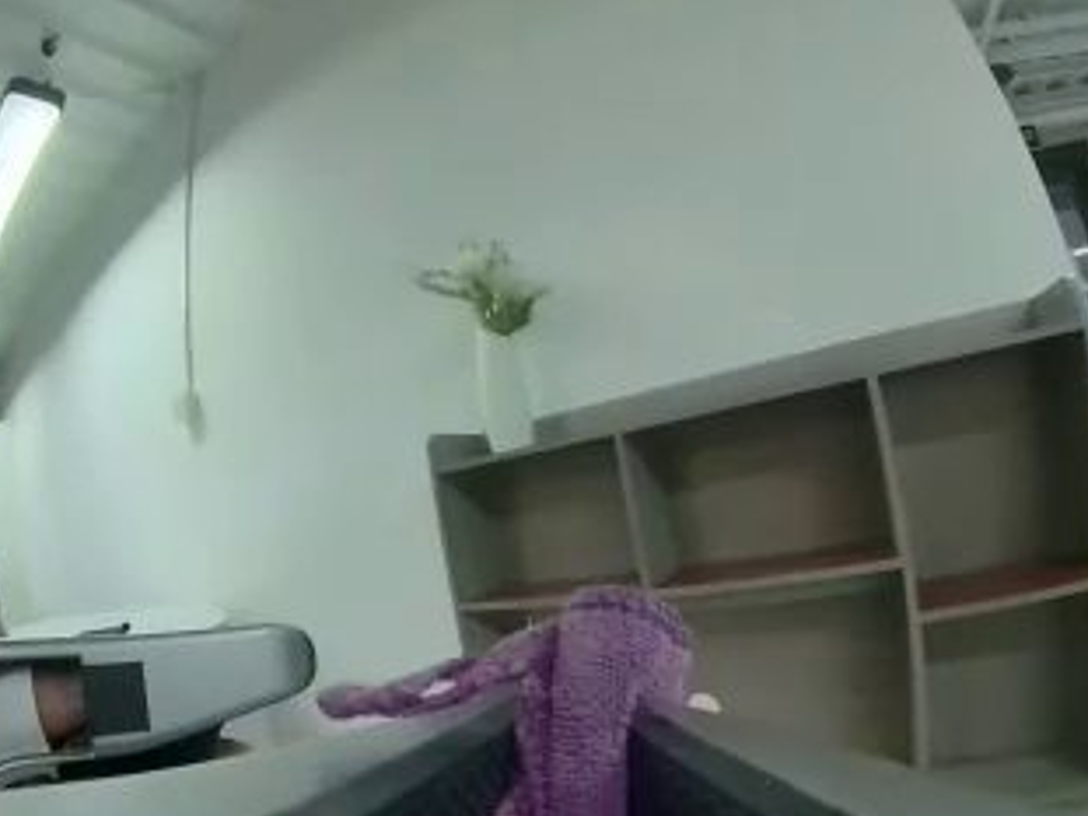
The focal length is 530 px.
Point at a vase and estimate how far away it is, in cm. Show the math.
Pixel: (505, 400)
Opposite edges: (496, 339), (510, 450)
Apparent span = sqrt((510 - 496)**2 + (450 - 339)**2) = 112 px
Real span ~ 16.5 cm
Distance from the camera = focal length * real span / apparent span = 530 * 16.5 / 112 = 78.1 cm
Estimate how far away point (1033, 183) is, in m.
0.55
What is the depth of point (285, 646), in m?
0.16
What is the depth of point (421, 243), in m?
0.97
